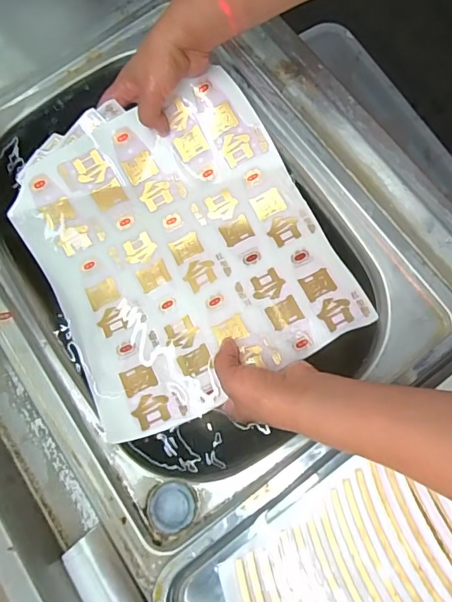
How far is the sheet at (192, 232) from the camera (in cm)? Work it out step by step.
Endpoints: (72, 126), (224, 402)
Real size: about 30.8 cm
Apparent size = sqrt((224 - 72)^2 + (402 - 126)^2) = 315 px
Focal length: about 460 px
Distance from the camera = focal length * real size / apparent size = 460 * 30.8 / 315 = 45.0 cm
